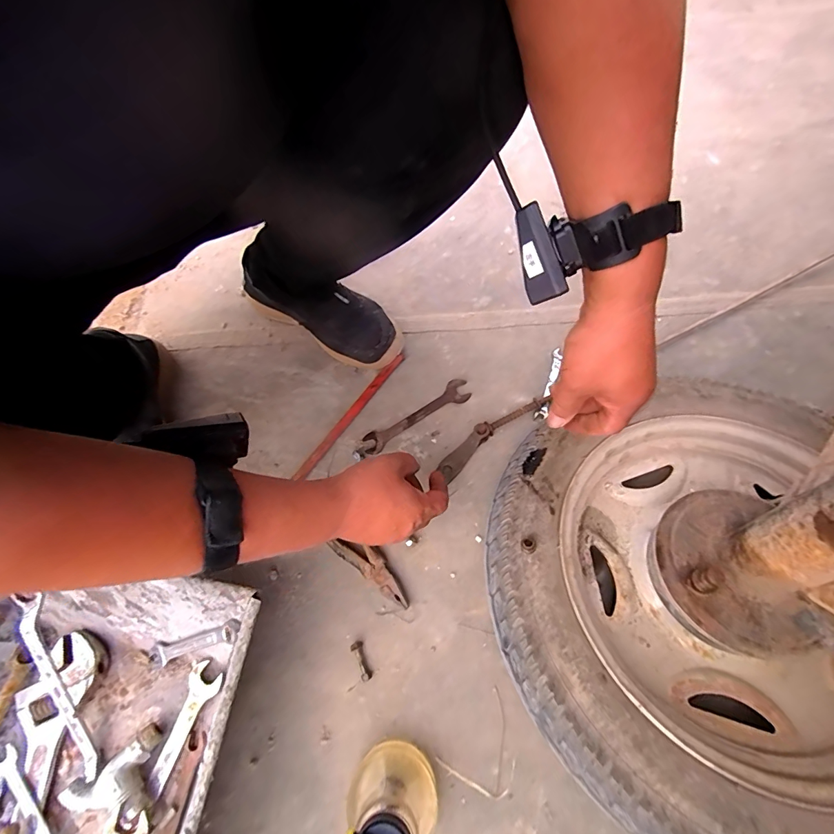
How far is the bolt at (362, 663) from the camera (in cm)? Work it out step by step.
Edge pixels: (355, 640), (368, 681)
True span parallel to the image plane ≈ 4.5 cm
Apparent span = √((368 − 355)² + (681 − 640)²) = 43 px
Focal length ≈ 410 px
Distance = focal length × true span ÷ apparent span = 410 × 4.5 ÷ 43 = 42.9 cm
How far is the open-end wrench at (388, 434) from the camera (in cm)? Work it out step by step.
Edge pixels: (356, 449), (465, 383)
True span parallel to the image plane ≈ 17.1 cm
Apparent span = √((465 − 356)² + (449 − 383)²) = 127 px
Distance = focal length × true span ÷ apparent span = 410 × 17.1 ÷ 127 = 55.2 cm
